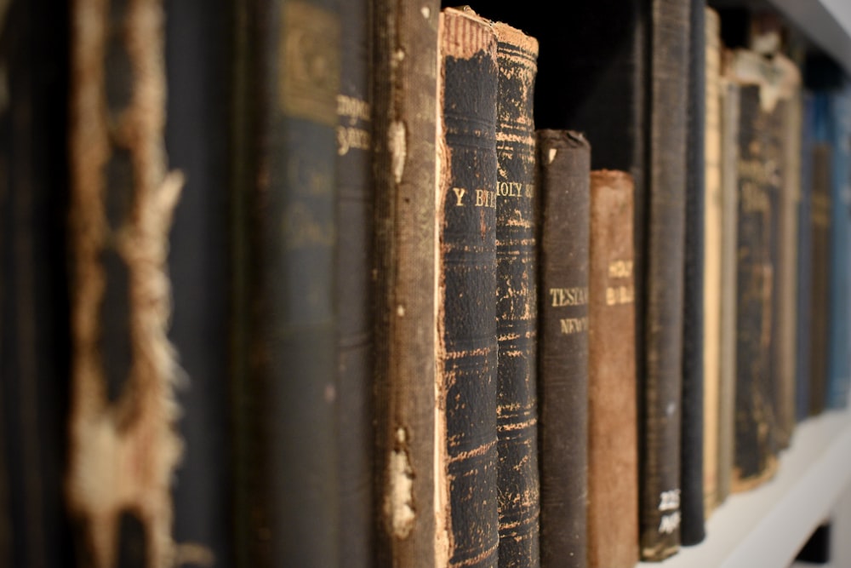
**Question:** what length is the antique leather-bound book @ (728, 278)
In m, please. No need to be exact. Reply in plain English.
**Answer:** A ruler laid along the antique leather-bound book @ (728, 278) would read about 0.18 m.

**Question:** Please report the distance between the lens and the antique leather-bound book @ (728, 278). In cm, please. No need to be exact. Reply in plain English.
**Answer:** In camera coordinates, the antique leather-bound book @ (728, 278) has a depth of 51 cm.

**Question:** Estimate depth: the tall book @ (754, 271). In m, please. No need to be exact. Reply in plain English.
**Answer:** Relative to the camera, the tall book @ (754, 271) sits at a depth of 0.53 m.

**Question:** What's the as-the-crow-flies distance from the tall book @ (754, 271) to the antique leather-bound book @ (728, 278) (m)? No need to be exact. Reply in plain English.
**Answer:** The distance separating the tall book @ (754, 271) and the antique leather-bound book @ (728, 278) is roughly 0.02 m.

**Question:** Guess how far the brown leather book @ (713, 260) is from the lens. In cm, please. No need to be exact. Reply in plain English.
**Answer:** Along the camera's viewing axis, the brown leather book @ (713, 260) is 50 cm out.

